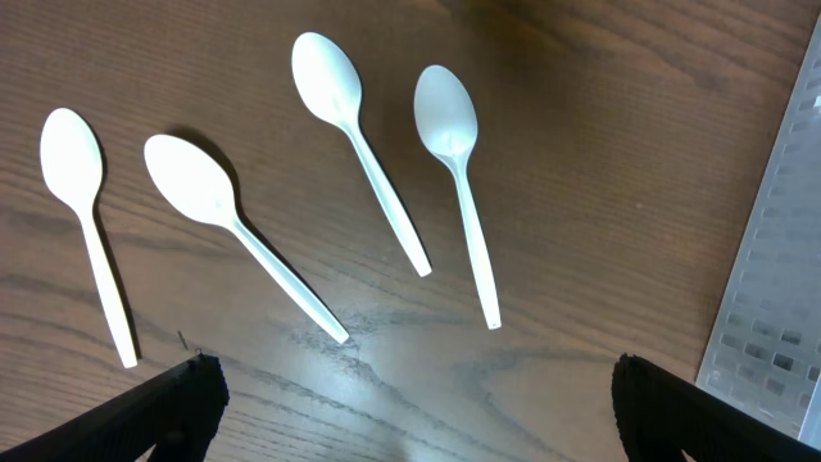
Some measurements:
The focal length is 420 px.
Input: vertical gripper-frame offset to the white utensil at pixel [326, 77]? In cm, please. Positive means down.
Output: -4.5
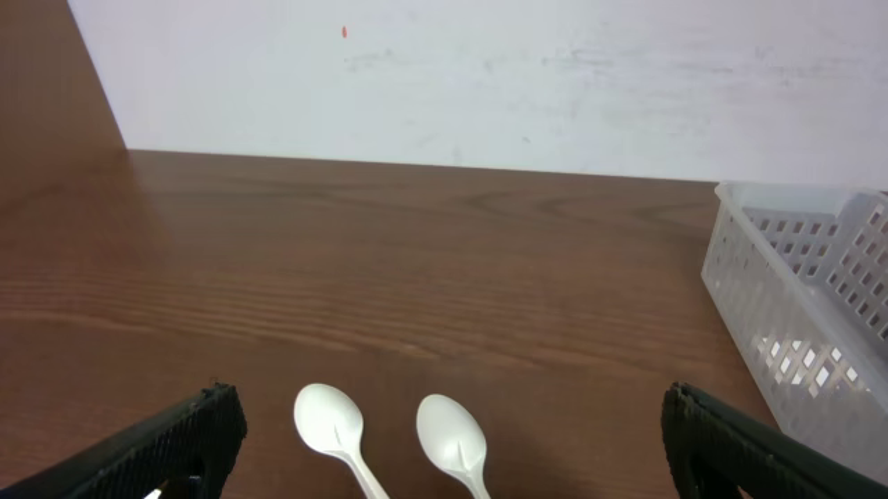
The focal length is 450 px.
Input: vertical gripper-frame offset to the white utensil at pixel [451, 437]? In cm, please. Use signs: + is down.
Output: 14.5
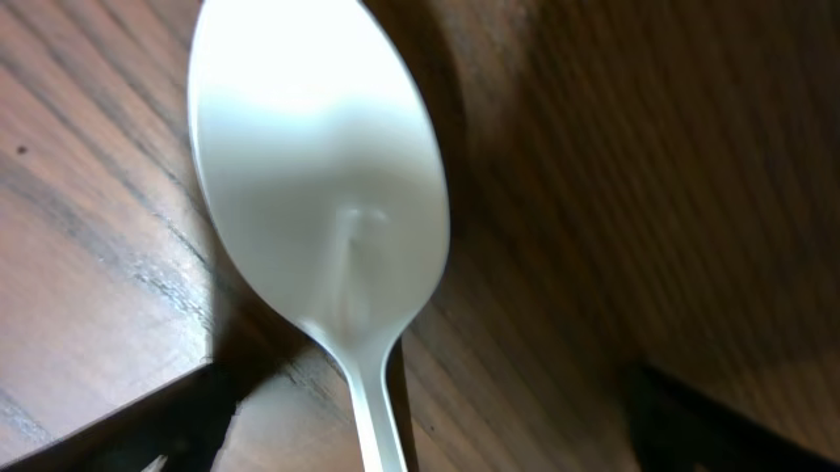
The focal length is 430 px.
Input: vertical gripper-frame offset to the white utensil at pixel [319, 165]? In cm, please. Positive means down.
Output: -5.2
